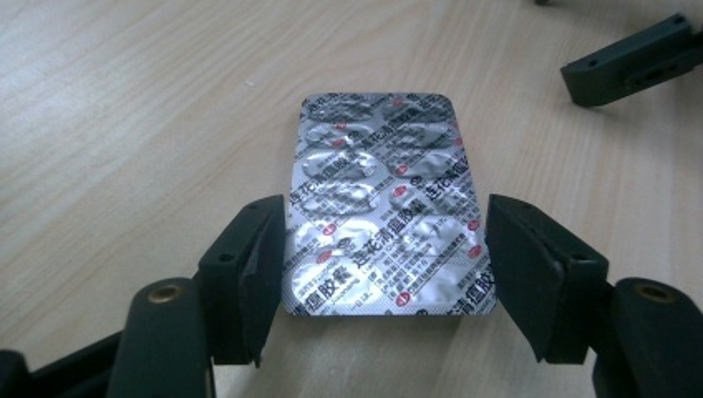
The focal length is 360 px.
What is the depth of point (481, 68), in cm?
17.3
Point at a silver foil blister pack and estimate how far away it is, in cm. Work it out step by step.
Position in the image: (387, 251)
Opposite edges: (290, 203), (476, 203)
Apparent size = 476 - 290 = 186 px
True size ~ 5.1 cm
Distance = focal length * true size / apparent size = 360 * 5.1 / 186 = 9.9 cm
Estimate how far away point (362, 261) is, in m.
0.090
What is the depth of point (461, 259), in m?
0.092
